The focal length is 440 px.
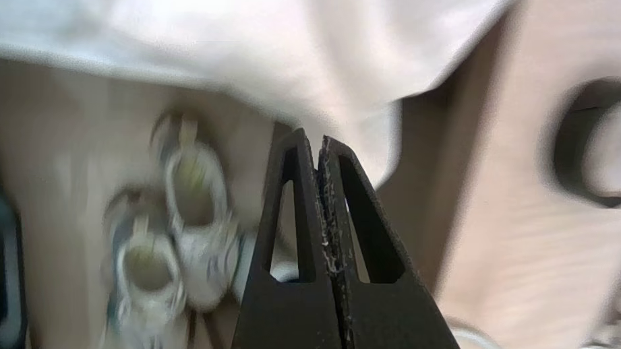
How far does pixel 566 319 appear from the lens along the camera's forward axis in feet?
0.82

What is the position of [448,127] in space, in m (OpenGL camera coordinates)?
(0.059, 0.021, -0.193)

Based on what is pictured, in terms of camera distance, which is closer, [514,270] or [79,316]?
[514,270]

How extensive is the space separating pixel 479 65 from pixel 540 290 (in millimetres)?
124

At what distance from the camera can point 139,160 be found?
2.129 feet

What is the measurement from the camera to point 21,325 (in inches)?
16.24

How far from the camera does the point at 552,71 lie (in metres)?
0.18

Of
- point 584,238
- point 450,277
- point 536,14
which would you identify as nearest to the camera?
point 536,14

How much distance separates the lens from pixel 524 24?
6.64 inches

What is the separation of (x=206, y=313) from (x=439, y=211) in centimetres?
63.4

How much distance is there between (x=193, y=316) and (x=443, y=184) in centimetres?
64.2

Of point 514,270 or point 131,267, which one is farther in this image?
point 131,267

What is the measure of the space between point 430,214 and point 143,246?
543 mm

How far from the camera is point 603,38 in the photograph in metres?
0.19

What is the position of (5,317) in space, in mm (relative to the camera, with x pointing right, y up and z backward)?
(-290, -136, -399)

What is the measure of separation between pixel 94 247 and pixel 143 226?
8.8cm

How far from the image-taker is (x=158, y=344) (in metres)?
0.69

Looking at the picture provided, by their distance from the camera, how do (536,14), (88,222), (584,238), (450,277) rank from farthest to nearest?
(88,222) → (584,238) → (450,277) → (536,14)

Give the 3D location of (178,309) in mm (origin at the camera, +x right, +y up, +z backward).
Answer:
(-212, -216, -691)

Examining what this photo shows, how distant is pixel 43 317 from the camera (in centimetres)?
63.2

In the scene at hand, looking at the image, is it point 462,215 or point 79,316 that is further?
point 79,316

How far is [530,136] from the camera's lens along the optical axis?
18.6 cm

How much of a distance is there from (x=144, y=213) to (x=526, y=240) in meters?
0.56
